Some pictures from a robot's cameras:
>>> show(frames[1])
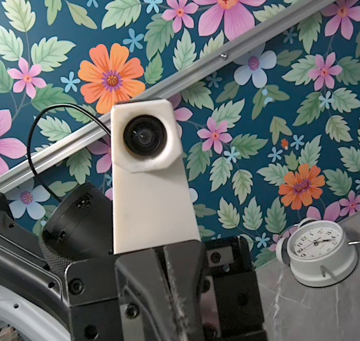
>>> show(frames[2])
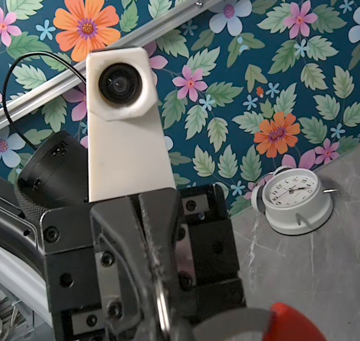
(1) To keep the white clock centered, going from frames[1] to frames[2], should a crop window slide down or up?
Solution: up
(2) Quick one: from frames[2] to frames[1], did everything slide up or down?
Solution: down
